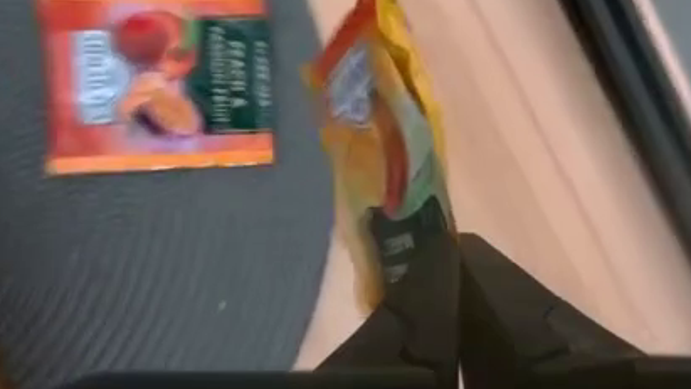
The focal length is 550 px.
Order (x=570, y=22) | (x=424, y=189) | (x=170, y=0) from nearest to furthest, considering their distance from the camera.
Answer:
(x=424, y=189) → (x=170, y=0) → (x=570, y=22)

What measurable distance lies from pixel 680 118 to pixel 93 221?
0.767 ft

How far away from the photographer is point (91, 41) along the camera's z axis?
0.196 metres

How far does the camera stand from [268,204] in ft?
0.695

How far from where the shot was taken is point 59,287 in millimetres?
207

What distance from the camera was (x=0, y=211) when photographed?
0.665 feet

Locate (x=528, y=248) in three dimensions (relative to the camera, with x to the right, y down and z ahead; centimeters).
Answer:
(7.9, 2.3, 22.8)

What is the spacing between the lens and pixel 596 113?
226 mm

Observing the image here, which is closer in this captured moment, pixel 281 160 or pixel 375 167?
pixel 375 167

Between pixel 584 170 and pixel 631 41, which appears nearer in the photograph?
pixel 631 41

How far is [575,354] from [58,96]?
192 mm

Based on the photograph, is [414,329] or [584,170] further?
[584,170]

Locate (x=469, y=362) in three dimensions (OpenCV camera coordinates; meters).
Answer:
(0.020, 0.026, 0.084)

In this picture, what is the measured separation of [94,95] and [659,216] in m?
0.237

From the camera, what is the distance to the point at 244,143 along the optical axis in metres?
0.207

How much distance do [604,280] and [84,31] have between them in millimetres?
229

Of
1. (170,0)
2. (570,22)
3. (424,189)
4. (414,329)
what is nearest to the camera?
(414,329)

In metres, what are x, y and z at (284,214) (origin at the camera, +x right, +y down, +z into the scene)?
(-0.022, 0.007, 0.213)

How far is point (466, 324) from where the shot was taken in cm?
8.3

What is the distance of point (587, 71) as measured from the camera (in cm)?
22.4

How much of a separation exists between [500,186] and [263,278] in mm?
103

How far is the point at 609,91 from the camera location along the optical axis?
22.4cm

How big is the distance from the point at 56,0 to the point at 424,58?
13.3 centimetres
